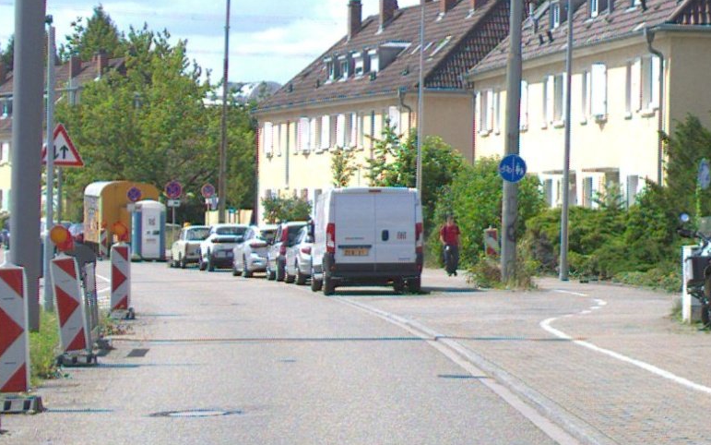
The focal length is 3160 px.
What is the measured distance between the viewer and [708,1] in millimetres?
76589

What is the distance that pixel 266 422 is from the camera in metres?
23.0

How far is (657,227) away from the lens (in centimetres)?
7335

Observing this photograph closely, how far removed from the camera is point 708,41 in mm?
76510

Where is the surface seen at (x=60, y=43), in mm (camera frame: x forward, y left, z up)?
(42105, 3914, 2352)

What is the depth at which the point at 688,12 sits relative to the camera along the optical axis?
7784cm

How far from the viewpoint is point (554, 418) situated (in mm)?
23753

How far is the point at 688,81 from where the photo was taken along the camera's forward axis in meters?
77.3

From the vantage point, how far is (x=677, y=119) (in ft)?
258

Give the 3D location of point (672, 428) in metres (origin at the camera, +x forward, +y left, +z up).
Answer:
(22.12, -2.23, -1.44)

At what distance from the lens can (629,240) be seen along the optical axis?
73431mm
